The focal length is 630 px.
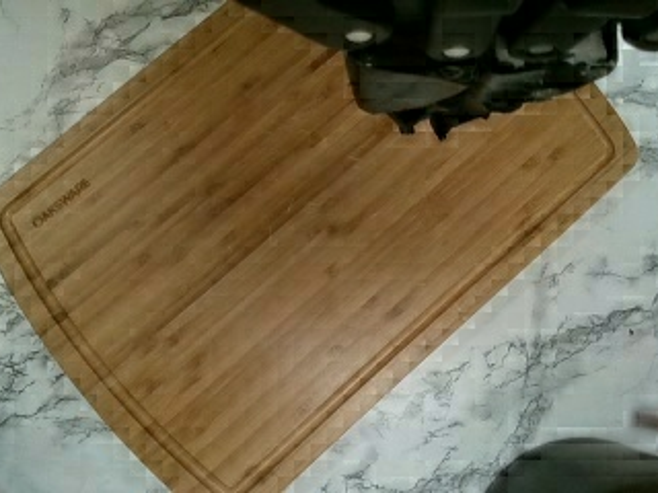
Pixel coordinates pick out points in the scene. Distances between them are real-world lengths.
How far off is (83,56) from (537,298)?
0.390 metres

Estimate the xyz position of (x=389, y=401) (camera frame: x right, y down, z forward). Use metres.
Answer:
(0.042, 0.107, 0.441)

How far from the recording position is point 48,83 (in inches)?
19.17

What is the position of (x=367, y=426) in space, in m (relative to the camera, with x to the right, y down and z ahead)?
(0.026, 0.124, 0.439)

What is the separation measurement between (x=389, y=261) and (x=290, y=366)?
0.329 feet

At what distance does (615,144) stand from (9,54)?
0.464 m

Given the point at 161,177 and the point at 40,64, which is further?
the point at 40,64

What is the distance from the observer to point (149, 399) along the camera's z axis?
43.8 cm

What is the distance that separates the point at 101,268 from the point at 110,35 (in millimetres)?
188

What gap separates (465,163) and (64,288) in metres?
0.301

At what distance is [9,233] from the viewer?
18.03 inches

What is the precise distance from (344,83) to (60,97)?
219 mm

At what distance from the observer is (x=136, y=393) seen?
1.439 feet

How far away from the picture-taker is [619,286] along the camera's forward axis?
1.509ft

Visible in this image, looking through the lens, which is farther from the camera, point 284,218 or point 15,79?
point 15,79

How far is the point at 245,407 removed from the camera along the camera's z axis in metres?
0.436

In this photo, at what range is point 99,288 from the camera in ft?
1.472

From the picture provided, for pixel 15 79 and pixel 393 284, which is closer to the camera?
pixel 393 284

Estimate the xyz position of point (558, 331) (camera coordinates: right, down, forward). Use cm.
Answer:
(16.1, 6.0, 45.4)

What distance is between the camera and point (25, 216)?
0.459m

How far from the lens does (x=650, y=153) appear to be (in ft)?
1.567
